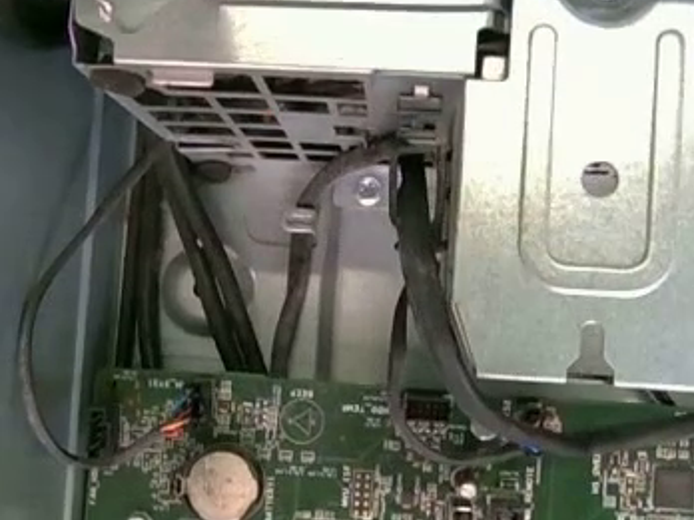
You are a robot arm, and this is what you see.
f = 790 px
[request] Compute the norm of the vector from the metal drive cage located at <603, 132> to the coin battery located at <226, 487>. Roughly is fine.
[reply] 5 inches
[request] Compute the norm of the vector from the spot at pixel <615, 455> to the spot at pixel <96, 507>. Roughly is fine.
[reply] 6 inches
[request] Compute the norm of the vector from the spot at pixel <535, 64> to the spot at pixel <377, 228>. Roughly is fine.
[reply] 4 inches
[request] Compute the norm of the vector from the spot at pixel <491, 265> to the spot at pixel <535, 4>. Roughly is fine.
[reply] 2 inches
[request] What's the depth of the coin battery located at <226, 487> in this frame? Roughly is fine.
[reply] 8 inches
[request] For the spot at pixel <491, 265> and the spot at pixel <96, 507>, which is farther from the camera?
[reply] The spot at pixel <96, 507>
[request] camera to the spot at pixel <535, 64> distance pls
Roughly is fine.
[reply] 6 inches
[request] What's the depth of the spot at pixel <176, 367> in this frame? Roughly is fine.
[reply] 9 inches
